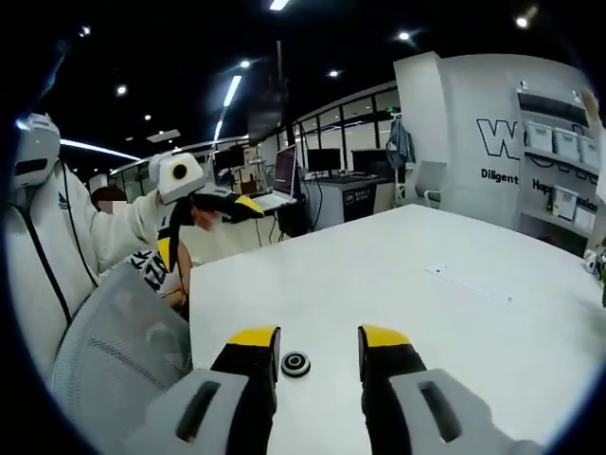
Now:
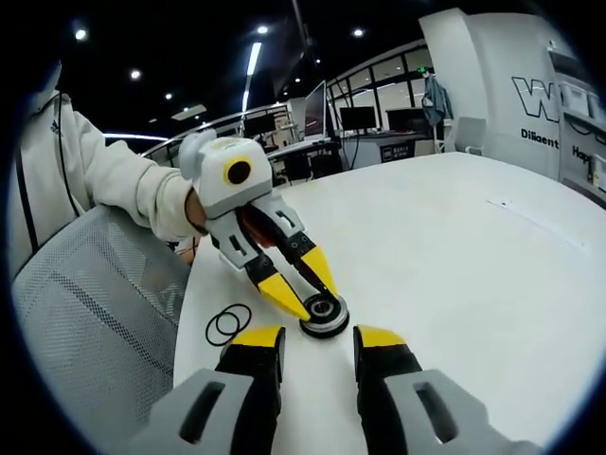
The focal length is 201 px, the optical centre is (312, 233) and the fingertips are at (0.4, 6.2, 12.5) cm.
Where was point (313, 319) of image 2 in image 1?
[290, 368]
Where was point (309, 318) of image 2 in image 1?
[288, 367]
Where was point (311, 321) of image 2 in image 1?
[289, 369]
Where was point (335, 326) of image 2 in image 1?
[302, 371]
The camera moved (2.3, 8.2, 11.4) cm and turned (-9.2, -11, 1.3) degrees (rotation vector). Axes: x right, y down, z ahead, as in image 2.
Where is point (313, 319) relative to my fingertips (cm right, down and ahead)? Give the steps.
Same point in image 1: (290, 368)
Lens distortion: too large to triangulate
Depth ≈ 15.4 cm
Right of the camera ≈ 0.1 cm
Down from the camera ≈ 7.1 cm
Offset = (right, down, depth) − fingertips = (0.1, 7.1, 15.4) − (0.4, 6.2, 12.5) = (-0.3, 0.9, 2.9) cm
Between the fingers? no
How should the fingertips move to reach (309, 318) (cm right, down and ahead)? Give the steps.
Same point in image 1: (288, 367)
Lens distortion: too large to triangulate
Depth ≈ 14.9 cm
Right of the camera ≈ -0.3 cm
Down from the camera ≈ 6.7 cm
Offset = (right, down, depth) − fingertips = (-0.3, 6.7, 14.9) − (0.4, 6.2, 12.5) = (-0.7, 0.5, 2.4) cm
Between the fingers? no
